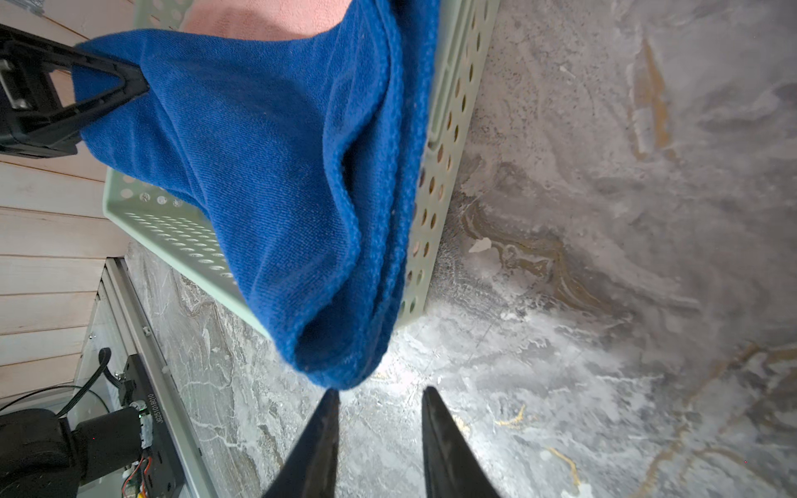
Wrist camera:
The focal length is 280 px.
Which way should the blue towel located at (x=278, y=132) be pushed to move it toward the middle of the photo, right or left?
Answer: Right
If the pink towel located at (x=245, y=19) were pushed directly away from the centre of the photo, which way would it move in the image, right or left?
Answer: Left
